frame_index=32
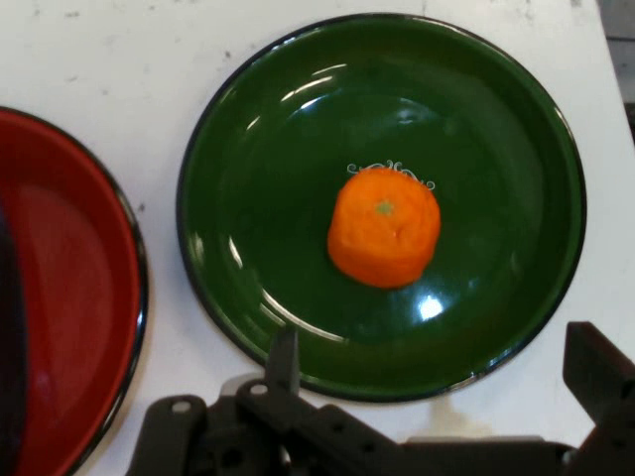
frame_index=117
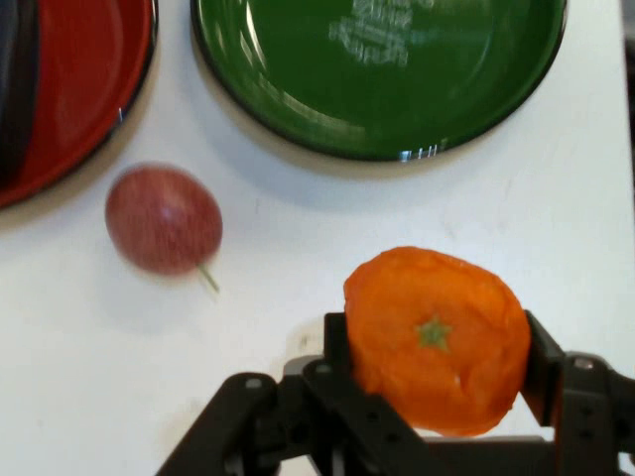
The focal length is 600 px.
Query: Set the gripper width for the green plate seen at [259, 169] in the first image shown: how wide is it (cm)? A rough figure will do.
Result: 22 cm
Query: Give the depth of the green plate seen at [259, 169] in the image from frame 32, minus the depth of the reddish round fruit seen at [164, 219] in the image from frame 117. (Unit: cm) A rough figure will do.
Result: 7 cm
